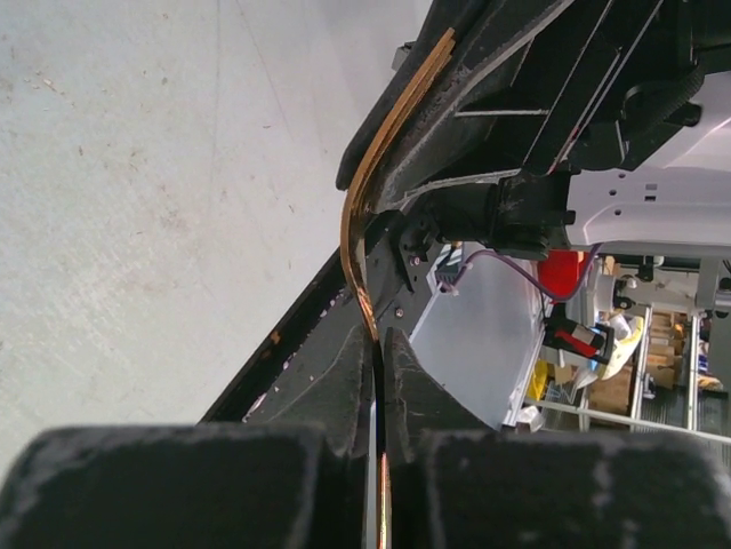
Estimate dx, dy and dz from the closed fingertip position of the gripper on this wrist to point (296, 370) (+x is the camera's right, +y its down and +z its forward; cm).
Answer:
(-5.6, 5.3, 21.9)

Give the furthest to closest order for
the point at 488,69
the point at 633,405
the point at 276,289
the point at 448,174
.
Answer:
the point at 633,405 > the point at 276,289 > the point at 448,174 > the point at 488,69

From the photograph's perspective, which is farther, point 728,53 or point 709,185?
point 709,185

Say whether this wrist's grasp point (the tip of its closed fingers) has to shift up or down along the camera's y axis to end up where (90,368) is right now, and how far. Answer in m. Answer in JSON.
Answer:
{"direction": "down", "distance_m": 0.027}

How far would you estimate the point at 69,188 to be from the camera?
228 mm

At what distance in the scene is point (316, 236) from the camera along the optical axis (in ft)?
1.246

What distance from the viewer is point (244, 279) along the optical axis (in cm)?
32.2

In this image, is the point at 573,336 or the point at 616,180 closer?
the point at 616,180

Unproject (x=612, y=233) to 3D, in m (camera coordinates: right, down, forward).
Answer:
(0.215, -0.035, 0.415)

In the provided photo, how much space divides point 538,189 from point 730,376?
82.2cm

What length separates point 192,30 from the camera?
27.4 centimetres

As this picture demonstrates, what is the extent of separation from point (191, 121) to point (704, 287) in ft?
3.268

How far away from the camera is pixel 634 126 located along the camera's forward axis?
0.255 metres

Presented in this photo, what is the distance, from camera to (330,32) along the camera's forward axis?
37.4cm

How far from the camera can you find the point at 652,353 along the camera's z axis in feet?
13.372

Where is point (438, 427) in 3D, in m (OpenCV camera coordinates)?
(0.011, 0.024, 0.075)

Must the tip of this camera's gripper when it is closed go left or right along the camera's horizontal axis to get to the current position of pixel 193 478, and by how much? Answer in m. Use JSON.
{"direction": "left", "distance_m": 0.017}

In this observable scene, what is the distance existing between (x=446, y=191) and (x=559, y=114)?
1.128 ft

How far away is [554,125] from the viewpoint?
172 millimetres

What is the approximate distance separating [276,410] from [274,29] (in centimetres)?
26.0

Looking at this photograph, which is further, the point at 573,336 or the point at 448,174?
the point at 573,336

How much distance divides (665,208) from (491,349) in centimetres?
40.9

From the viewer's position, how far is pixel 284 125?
341mm

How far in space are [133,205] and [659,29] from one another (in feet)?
0.866

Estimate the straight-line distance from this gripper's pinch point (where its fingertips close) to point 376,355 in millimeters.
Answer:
36

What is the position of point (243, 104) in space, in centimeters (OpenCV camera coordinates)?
(-7.5, -10.6, 30.9)

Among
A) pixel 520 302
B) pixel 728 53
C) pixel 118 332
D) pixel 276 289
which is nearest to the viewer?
pixel 728 53
